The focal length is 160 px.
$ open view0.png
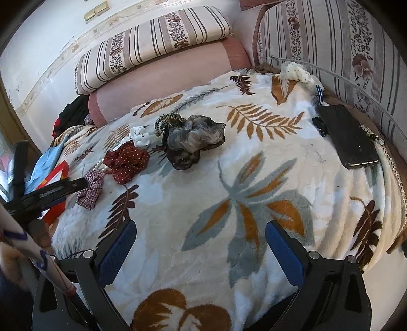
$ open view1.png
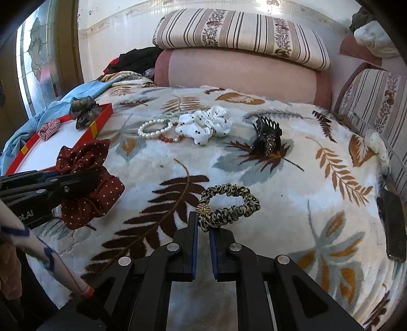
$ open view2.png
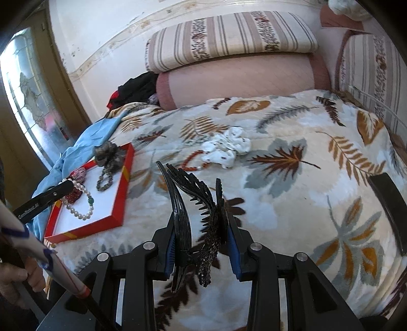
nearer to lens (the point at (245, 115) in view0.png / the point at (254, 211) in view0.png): the point at (254, 211) in view0.png
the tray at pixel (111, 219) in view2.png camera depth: 21.8 cm
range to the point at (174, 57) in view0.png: 50.6 cm
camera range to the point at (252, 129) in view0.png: 25.7 cm
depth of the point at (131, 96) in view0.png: 57.8 cm
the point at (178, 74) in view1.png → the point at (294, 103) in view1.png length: 49.2 cm
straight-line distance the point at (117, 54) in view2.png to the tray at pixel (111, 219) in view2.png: 113.6 cm
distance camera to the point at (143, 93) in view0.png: 57.9 cm
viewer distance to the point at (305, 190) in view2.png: 19.5 cm
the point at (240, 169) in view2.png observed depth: 26.7 cm
